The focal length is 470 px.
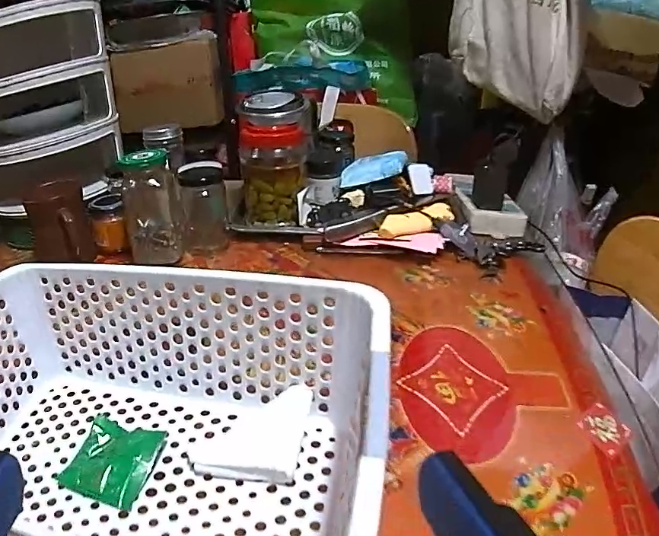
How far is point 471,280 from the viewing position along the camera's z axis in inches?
22.15

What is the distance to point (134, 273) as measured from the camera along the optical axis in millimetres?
318

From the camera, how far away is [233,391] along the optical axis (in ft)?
1.150

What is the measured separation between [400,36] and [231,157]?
507 mm

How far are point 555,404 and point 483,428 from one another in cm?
8.5

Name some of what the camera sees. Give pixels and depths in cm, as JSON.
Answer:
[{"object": "white perforated basket", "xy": [367, 397], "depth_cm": 22.1}, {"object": "folded white cloth", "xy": [265, 442], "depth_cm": 29.6}, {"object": "brown mug", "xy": [59, 221], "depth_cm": 51.7}, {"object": "green packet", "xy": [113, 463], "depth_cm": 28.1}]

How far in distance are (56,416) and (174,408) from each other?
0.104 m

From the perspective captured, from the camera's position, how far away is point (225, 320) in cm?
32.7

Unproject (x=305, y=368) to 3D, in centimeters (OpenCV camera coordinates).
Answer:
(-1.6, 7.2, 33.2)

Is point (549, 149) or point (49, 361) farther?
point (549, 149)

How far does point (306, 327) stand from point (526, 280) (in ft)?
1.243

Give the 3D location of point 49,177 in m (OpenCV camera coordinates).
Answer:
(-0.396, -0.142, 0.582)

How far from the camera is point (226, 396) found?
0.352 metres

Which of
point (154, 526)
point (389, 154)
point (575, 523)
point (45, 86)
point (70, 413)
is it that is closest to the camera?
point (154, 526)

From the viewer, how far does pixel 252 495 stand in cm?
28.4

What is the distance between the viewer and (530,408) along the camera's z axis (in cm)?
38.0

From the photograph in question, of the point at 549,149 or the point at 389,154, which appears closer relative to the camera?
the point at 389,154

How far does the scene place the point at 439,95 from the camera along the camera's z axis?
3.558 feet
